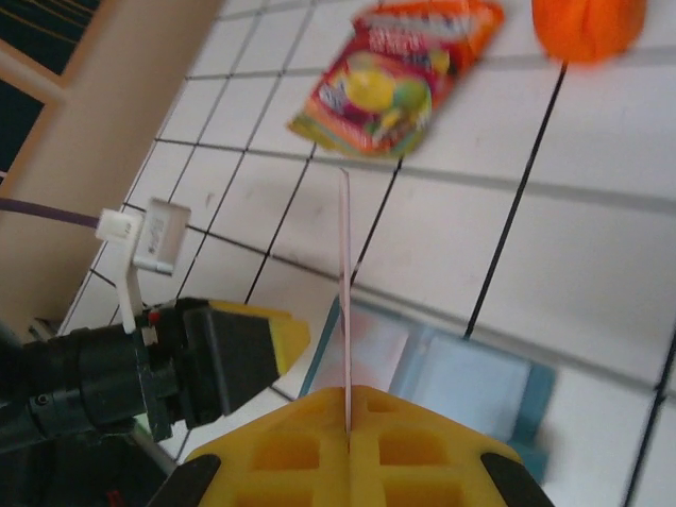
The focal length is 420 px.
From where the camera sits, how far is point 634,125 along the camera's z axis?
0.254 meters

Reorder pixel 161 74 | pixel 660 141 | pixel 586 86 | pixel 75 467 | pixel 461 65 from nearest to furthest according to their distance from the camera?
pixel 660 141
pixel 586 86
pixel 461 65
pixel 75 467
pixel 161 74

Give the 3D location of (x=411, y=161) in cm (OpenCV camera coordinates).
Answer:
(5.9, -7.4, 33.6)

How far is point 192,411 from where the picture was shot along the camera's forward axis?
22.5 cm

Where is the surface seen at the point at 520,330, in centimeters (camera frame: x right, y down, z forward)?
(10.9, 4.6, 24.9)

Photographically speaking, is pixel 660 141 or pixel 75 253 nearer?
pixel 660 141

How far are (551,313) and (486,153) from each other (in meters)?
0.123

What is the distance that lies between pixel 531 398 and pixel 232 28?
23.03 inches

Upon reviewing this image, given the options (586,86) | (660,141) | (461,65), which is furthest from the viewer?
(461,65)

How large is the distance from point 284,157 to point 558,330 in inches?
11.64

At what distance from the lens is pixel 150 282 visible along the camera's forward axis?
1.565 ft

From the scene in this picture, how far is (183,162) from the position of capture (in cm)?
52.9

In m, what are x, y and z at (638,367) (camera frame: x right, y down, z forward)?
(0.154, 0.058, 0.213)

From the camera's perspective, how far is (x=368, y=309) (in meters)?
0.308

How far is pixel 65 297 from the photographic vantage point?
0.616 m

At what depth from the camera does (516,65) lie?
1.027ft

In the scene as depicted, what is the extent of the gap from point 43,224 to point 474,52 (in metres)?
0.589

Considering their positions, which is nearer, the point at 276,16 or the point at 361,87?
the point at 361,87

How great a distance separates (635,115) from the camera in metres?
0.256

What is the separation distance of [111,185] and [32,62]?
17.8 cm

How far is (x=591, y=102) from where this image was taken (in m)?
0.273

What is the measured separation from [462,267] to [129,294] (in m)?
0.206

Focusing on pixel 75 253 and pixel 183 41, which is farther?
pixel 183 41
